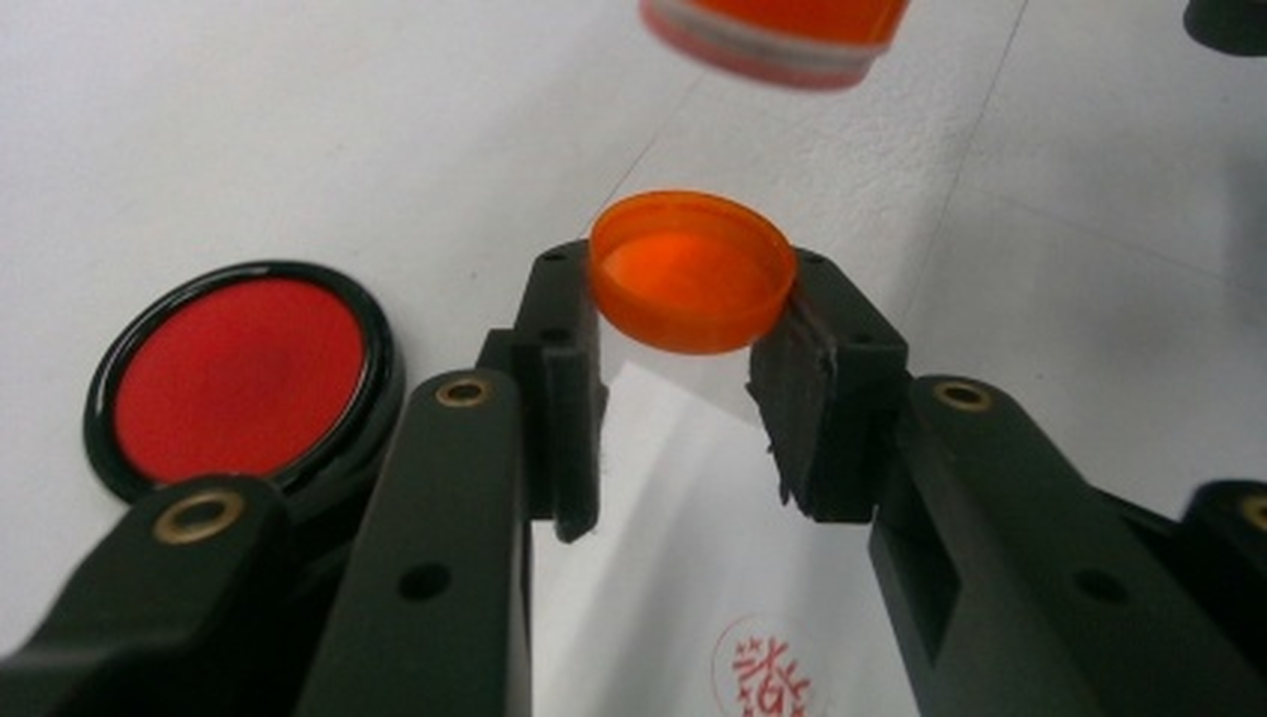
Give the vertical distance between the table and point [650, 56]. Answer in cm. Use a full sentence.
Measured up from the table, point [650, 56] is at 0 centimeters.
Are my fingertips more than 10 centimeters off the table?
nope
